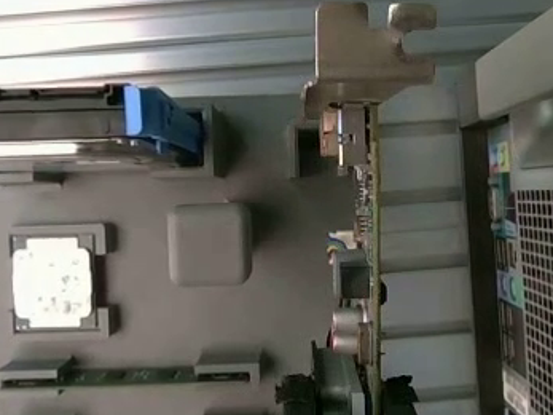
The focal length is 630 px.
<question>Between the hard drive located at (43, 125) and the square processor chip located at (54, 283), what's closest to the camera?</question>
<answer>The hard drive</answer>
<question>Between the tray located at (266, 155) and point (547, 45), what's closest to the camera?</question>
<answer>Point (547, 45)</answer>
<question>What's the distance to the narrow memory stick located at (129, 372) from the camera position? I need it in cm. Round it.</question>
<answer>36 cm</answer>
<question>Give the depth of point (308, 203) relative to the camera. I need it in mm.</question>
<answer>365 mm</answer>
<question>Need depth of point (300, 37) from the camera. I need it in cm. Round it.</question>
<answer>37 cm</answer>
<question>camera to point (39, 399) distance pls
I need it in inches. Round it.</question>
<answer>15 in</answer>
